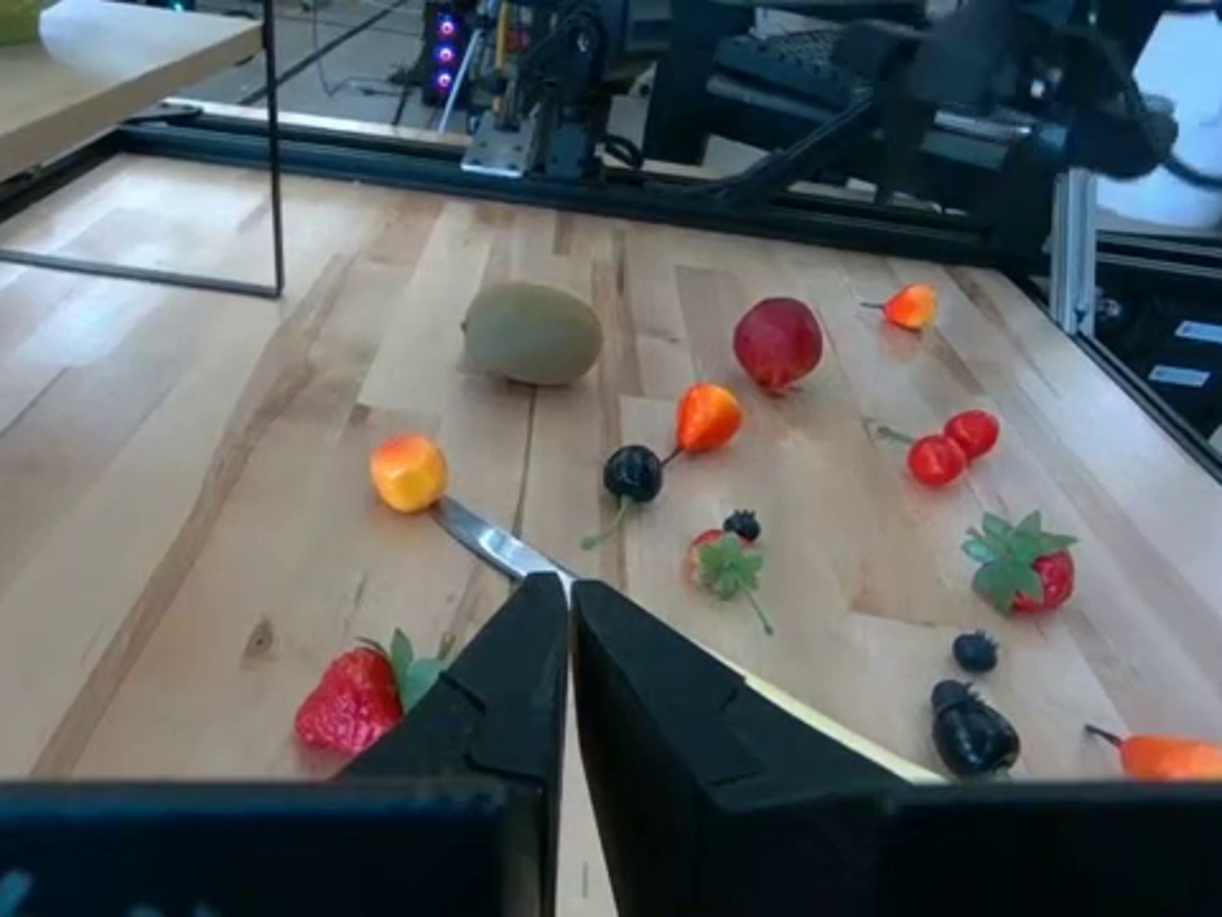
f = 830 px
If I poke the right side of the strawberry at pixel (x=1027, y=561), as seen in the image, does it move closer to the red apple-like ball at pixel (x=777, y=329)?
yes

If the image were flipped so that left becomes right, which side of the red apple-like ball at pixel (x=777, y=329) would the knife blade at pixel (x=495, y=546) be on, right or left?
right

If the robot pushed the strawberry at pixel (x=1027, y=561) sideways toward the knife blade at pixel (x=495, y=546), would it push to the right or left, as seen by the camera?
left

